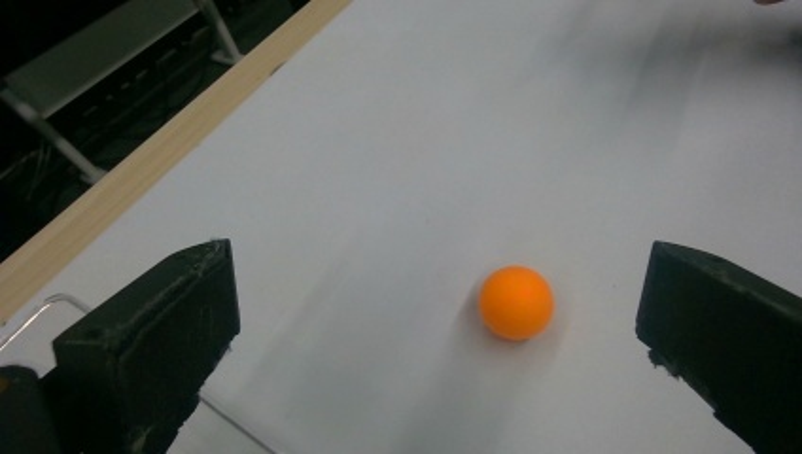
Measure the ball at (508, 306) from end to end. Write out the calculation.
Actual size ~ 4.0 cm
Endpoints: (483, 319), (549, 286)
Apparent size = sqrt((549 - 483)**2 + (319 - 286)**2) = 74 px
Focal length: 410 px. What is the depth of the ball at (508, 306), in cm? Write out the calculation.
Distance = focal length * actual size / apparent size = 410 * 4.0 / 74 = 22.2 cm
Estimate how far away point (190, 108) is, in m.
0.46
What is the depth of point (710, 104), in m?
0.32
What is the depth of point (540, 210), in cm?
28.8
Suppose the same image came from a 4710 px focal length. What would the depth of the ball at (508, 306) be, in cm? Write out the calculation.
Distance = focal length * actual size / apparent size = 4710 * 4.0 / 74 = 254.6 cm
